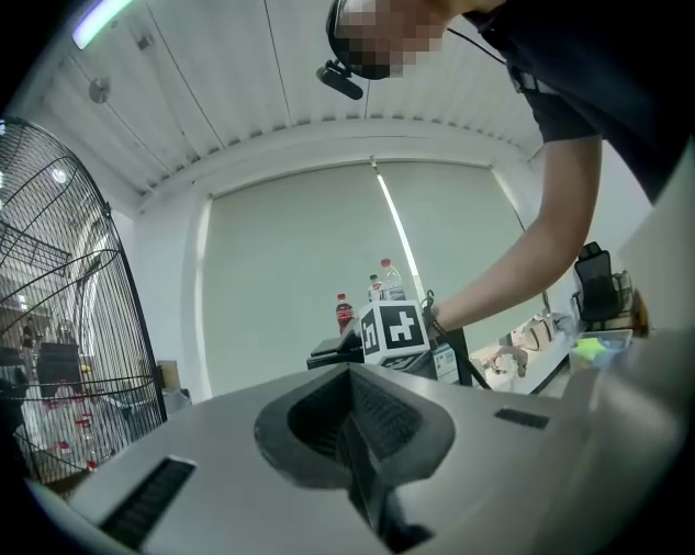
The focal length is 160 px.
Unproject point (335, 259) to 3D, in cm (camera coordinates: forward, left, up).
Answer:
(124.9, 9.1, 13.8)

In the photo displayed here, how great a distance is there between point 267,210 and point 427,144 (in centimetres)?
188.2

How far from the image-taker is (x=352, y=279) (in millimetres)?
1218

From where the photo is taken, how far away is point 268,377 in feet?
3.333

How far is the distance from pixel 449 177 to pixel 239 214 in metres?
2.212

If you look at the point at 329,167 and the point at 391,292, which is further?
the point at 329,167

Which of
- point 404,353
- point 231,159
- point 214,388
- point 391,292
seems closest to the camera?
point 404,353

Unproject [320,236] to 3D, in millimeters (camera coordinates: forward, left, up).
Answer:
(1291, 218, 329)

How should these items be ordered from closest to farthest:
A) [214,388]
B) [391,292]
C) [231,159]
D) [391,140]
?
[391,292]
[214,388]
[231,159]
[391,140]

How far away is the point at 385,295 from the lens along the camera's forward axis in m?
0.514

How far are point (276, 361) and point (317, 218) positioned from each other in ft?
3.792

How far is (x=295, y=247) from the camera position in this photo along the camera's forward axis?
4.133 ft

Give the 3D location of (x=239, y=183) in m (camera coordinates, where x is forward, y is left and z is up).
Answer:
(1.341, 1.052, 0.935)

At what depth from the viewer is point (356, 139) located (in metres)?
1.393

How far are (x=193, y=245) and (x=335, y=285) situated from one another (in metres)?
1.376

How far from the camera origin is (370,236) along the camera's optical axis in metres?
1.310

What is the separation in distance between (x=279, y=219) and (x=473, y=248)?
69.83 inches

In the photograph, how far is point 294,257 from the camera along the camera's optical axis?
48.79 inches

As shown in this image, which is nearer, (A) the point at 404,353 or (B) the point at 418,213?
(A) the point at 404,353

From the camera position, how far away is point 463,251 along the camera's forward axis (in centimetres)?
132.4

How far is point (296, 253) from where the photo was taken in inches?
49.09

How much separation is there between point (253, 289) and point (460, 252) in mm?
1765

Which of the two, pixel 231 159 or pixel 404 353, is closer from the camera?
pixel 404 353
